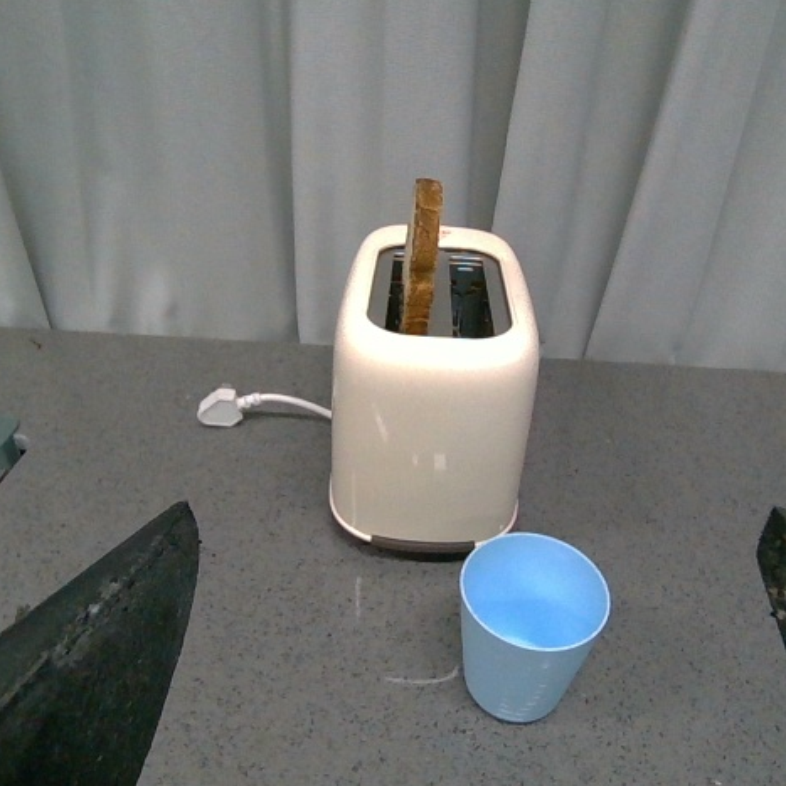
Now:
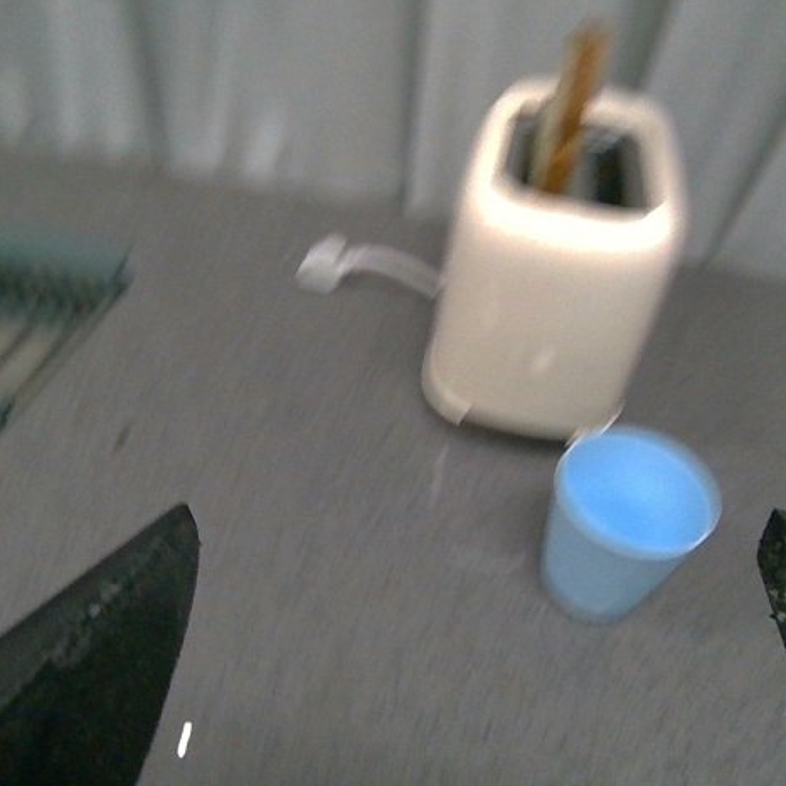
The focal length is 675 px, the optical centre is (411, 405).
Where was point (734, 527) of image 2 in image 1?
[640, 606]
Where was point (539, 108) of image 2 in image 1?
[401, 247]
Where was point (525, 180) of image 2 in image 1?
[397, 312]
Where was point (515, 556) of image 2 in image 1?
[438, 671]
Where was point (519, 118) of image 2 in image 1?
[384, 257]
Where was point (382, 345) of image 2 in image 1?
[286, 480]
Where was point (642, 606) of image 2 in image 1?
[566, 701]
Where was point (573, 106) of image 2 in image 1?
[428, 244]
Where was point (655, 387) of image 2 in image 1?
[549, 482]
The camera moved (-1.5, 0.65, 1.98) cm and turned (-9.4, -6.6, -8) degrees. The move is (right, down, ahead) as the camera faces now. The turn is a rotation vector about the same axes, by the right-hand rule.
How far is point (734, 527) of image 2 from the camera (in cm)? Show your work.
Same point in image 1: (640, 606)
Lens distortion: small
Corrected for the turn = (640, 606) rotated by (9.4, 6.6, 8) degrees = (696, 531)
Shift in x = 696 - 734 = -38 px
Pixels from centre = 696 - 411 = 285 px
Depth = (focal length * move right - pixels from centre * move ahead) / shift = (675 * (-1.5) - 285 * 1.98) / (-38) = (-1012.5 - 564.3) / (-38) = -1576.8 / (-38) = 41.5 cm
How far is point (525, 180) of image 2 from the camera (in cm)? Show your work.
Same point in image 1: (397, 312)
Lens distortion: small
Corrected for the turn = (397, 312) rotated by (9.4, 6.6, 8) degrees = (497, 199)
Shift in x = 497 - 525 = -28 px
Pixels from centre = 497 - 411 = 86 px
Depth = (focal length * move right - pixels from centre * move ahead) / shift = (675 * (-1.5) - 86 * 1.98) / (-28) = (-1012.5 - 170.28) / (-28) = -1182.78 / (-28) = 42.2 cm
